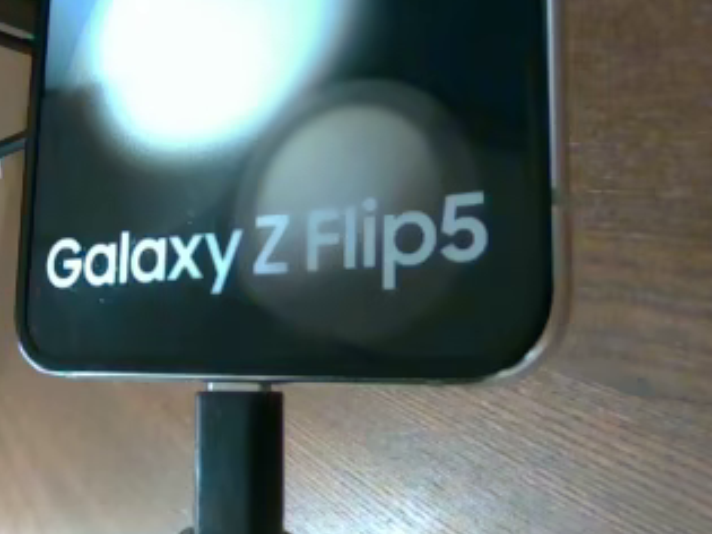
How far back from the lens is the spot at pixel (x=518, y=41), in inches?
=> 3.3 in
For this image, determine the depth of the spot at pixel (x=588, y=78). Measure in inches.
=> 8.3 in
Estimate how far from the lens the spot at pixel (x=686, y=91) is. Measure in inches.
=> 7.5 in
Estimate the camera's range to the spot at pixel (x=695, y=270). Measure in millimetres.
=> 180 mm
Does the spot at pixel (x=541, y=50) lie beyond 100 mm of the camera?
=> No
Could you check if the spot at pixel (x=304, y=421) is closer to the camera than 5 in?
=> No
